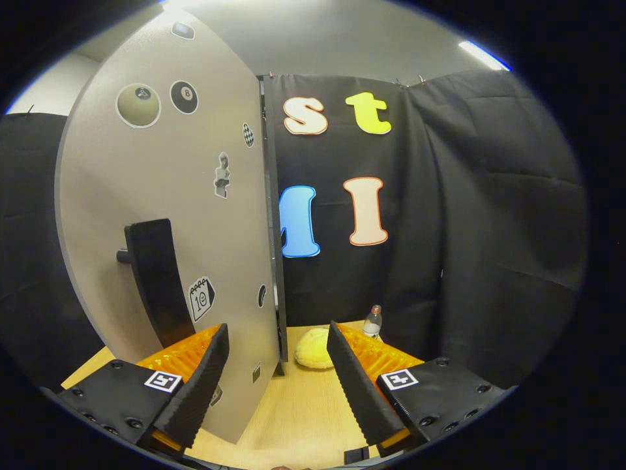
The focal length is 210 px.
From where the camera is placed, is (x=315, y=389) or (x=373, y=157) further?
(x=373, y=157)

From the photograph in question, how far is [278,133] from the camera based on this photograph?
31.45 inches

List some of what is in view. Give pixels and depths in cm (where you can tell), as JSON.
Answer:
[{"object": "dark handle", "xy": [154, 287]}, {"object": "yellow shoe", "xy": [313, 349], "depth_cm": 58.9}, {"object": "small bottle", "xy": [372, 321], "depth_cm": 63.5}]

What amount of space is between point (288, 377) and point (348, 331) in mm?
594

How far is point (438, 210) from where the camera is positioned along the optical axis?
82.0 cm

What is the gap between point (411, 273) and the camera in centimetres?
86.5

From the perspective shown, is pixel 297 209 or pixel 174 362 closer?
pixel 174 362

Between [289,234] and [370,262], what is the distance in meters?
0.36

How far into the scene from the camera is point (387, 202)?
0.86 metres

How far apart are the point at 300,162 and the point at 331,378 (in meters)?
0.90

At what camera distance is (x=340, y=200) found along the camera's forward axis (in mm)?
849

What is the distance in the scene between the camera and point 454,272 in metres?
0.74

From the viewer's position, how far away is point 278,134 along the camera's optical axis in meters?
0.80

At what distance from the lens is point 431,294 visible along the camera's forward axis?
839 mm

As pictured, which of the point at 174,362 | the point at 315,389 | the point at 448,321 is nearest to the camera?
the point at 174,362

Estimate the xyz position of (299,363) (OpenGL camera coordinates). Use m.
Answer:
(-0.027, -0.477, -0.580)

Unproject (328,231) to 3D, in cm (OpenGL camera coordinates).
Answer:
(6.3, 1.7, -85.9)

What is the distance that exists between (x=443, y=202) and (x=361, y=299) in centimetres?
60.9
